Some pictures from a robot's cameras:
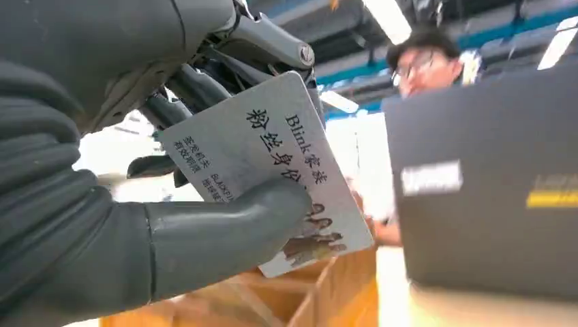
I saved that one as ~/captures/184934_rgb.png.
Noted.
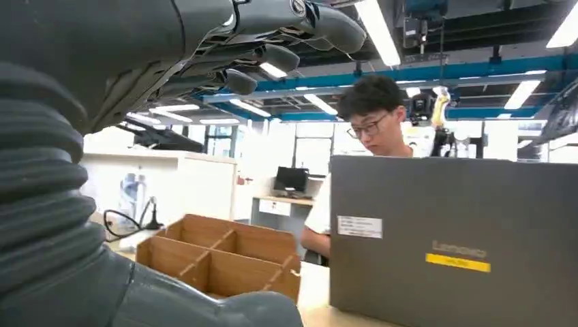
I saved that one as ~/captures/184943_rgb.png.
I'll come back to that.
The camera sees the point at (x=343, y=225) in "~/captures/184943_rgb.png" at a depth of 43.7 centimeters.
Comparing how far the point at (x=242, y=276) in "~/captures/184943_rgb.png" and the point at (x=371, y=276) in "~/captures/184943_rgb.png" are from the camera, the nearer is the point at (x=242, y=276) in "~/captures/184943_rgb.png".
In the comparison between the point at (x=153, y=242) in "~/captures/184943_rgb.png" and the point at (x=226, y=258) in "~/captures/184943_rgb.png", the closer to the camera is the point at (x=226, y=258) in "~/captures/184943_rgb.png".
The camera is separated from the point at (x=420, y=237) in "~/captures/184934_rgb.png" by 36.2 centimeters.
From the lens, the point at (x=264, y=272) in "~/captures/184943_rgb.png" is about 32.6 centimeters away.
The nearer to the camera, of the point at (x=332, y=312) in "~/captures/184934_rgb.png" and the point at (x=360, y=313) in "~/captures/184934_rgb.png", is the point at (x=332, y=312) in "~/captures/184934_rgb.png".
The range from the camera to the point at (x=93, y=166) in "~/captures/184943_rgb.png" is 123.1 centimeters.
